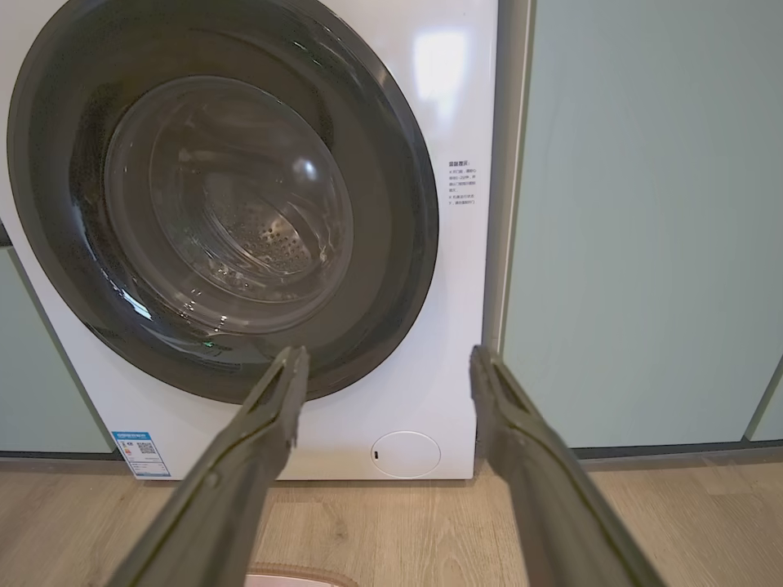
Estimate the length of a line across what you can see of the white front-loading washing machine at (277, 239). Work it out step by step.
True size ≈ 60.5 cm
Edges: (11, 239), (486, 239)
Size in pixels = 486 - 11 = 475 px
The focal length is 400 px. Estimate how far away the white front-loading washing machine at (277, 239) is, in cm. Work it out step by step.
Distance = focal length × true size / size in pixels = 400 × 60.5 / 475 = 50.9 cm
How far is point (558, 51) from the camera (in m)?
0.425
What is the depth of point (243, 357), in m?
0.554
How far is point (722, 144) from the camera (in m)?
0.466
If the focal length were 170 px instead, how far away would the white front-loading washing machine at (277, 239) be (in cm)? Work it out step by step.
Distance = focal length × true size / size in pixels = 170 × 60.5 / 475 = 21.7 cm
